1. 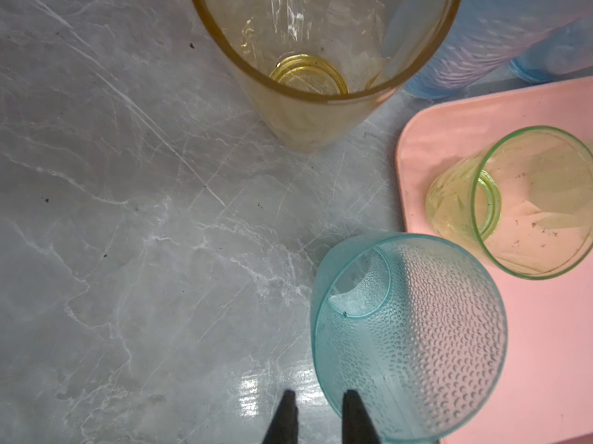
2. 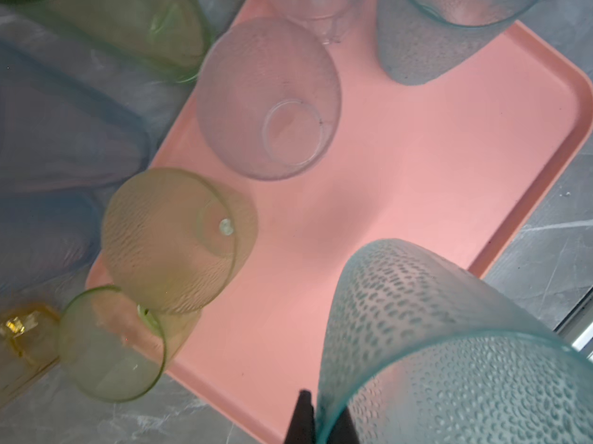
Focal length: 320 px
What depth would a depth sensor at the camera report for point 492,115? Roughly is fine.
Approximately 24 cm.
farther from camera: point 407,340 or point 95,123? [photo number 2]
Point 95,123.
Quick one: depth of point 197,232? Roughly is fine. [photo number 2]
Approximately 18 cm.
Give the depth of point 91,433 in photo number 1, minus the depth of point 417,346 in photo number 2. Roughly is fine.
17 cm.
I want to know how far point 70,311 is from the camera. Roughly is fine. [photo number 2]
Approximately 22 cm.
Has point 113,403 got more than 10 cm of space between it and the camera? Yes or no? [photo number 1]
Yes.
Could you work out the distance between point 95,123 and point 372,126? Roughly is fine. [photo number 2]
Approximately 19 cm.
